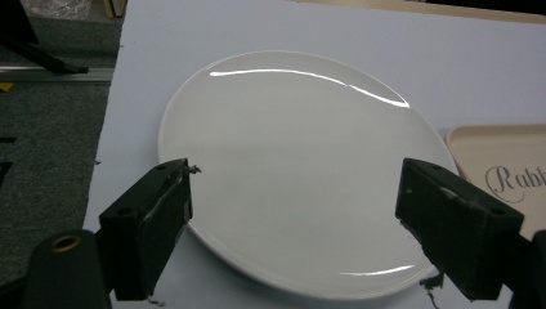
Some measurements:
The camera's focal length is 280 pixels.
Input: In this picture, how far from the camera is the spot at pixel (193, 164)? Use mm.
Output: around 175 millimetres
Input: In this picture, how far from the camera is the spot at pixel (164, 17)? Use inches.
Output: around 10.8 inches
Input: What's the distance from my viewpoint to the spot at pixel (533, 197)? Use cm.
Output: around 21.2 centimetres
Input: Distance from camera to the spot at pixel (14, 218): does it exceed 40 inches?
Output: no
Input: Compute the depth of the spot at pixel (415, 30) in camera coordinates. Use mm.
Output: around 372 millimetres
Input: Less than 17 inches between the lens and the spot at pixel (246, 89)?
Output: yes
